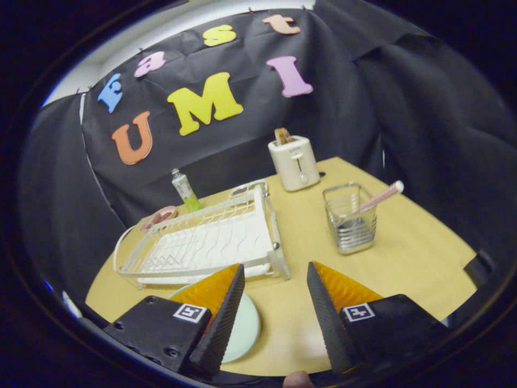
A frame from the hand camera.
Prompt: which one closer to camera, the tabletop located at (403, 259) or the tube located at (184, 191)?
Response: tabletop

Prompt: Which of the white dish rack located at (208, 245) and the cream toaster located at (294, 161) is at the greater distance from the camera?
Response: cream toaster

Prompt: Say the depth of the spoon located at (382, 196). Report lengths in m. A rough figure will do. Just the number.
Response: 0.20

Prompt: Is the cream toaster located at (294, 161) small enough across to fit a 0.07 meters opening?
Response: no

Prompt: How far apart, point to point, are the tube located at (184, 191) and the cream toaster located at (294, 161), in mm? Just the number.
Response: 425

